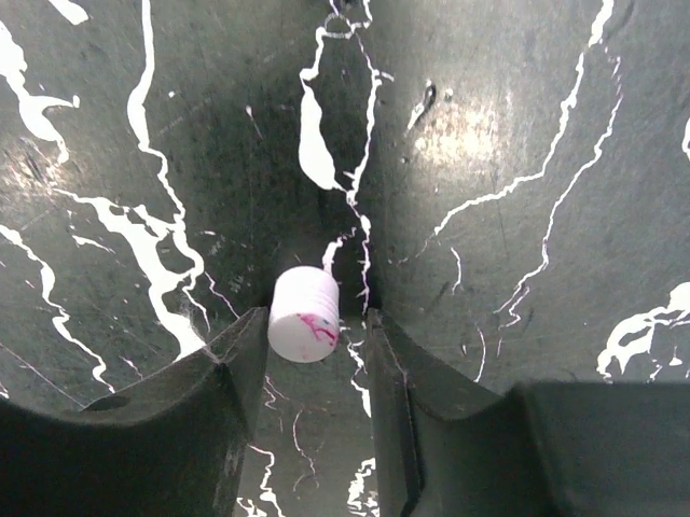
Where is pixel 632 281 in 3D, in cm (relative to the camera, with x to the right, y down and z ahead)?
(9.0, 0.7, 14.6)

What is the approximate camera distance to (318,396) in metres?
0.173

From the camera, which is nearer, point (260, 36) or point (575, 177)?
point (260, 36)

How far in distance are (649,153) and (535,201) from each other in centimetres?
3.1

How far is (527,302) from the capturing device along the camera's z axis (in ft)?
0.492

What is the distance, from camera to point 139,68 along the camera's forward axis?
0.357 feet

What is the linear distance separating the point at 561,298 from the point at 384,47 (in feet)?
0.313

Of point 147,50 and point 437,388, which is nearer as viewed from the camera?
point 437,388

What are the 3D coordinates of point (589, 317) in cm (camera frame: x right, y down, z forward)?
(8.0, 1.9, 15.4)

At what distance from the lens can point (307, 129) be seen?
0.118m

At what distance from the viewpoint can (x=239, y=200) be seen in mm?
128

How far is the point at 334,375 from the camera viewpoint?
167mm

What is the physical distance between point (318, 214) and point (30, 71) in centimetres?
7.7

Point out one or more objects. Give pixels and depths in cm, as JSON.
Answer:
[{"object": "white cap", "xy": [304, 315], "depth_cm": 12.6}]

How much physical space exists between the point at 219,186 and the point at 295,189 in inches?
0.81

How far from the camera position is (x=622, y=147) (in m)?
0.122

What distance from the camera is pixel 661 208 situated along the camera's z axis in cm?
13.2

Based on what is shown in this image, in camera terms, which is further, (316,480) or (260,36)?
(316,480)
